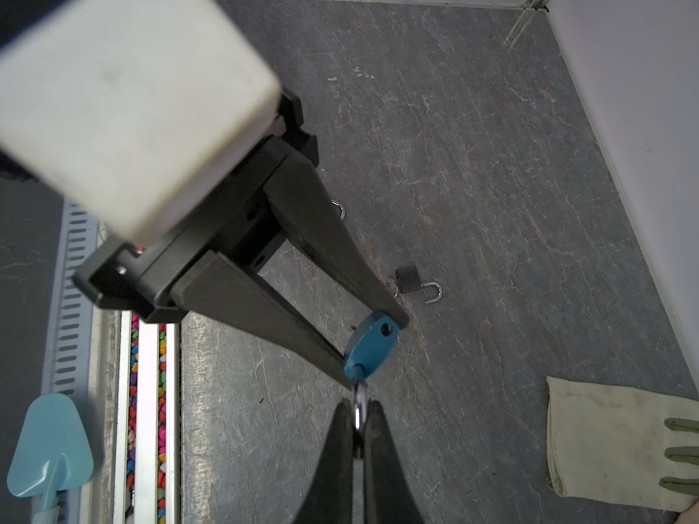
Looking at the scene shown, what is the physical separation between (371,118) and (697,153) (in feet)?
1.62

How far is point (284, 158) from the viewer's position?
112 millimetres

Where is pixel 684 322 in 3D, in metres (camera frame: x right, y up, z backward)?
(0.524, -0.089, -0.453)

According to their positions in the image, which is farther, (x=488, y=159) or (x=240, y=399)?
(x=488, y=159)

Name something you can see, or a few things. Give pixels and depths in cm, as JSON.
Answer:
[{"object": "light blue trowel", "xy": [49, 444], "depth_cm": 30.6}]

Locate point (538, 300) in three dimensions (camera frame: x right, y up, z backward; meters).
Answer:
(0.279, -0.053, -0.431)

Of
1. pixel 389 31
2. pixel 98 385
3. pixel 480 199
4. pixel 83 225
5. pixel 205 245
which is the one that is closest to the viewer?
pixel 205 245

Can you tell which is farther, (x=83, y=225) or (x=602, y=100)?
(x=602, y=100)

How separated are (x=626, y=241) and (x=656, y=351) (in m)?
0.16

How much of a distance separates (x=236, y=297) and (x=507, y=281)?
426mm

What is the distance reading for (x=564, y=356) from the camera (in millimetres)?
416

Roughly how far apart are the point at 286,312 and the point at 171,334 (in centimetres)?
31.7

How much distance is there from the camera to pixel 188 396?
34.3 centimetres

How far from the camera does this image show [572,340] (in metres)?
0.42

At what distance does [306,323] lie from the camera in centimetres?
11.7

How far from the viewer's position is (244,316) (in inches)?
4.25

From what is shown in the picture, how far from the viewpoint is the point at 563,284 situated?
0.44 meters

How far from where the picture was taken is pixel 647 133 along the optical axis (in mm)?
480
